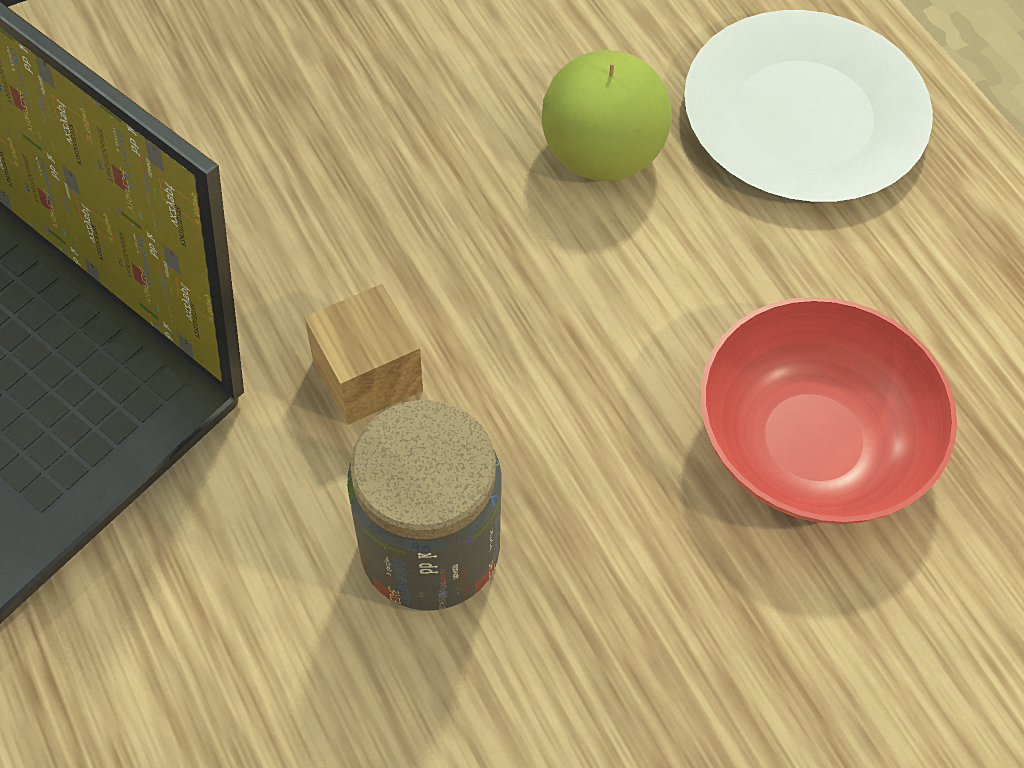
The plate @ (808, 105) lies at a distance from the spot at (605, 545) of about 0.354 m.
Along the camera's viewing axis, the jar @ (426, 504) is 0.707 m out.
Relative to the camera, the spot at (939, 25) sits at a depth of 2.066 m.
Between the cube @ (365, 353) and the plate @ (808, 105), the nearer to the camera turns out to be the cube.
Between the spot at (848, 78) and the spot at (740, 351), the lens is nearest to the spot at (740, 351).
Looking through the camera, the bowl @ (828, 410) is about 0.858 m away.
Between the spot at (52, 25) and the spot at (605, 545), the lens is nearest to the spot at (605, 545).
